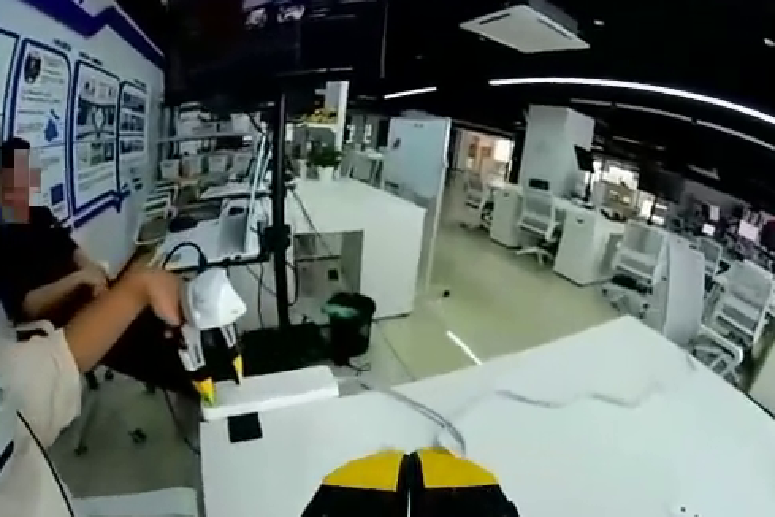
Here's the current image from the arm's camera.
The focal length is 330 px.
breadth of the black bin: 0.23m
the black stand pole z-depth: 0.82m
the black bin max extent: 0.36m
